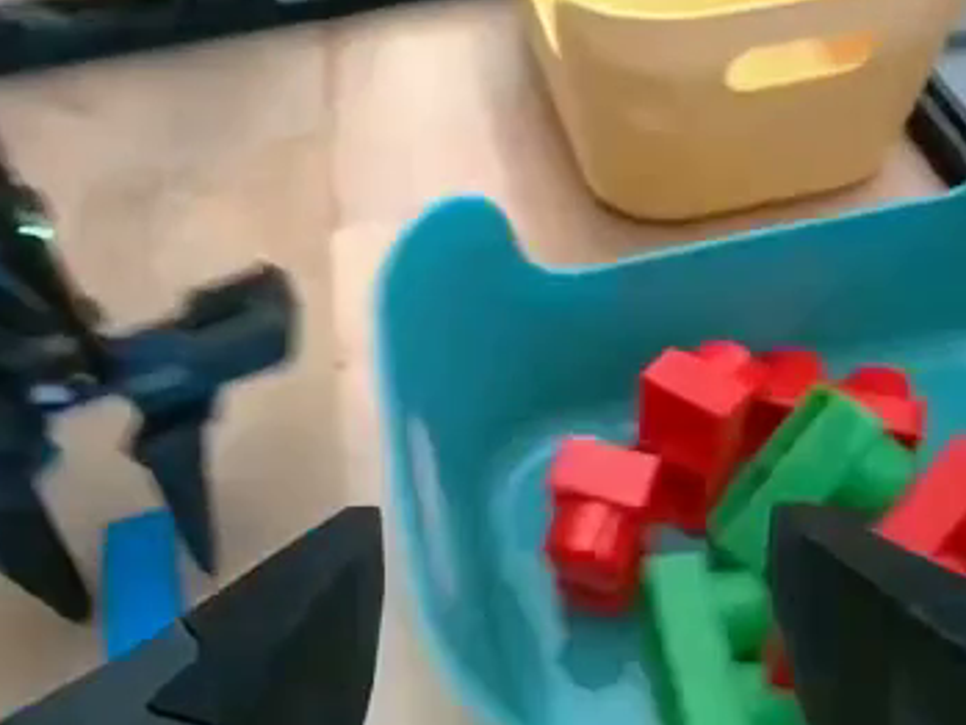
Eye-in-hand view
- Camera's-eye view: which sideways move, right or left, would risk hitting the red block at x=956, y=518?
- right
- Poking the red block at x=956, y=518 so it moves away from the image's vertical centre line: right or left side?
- left
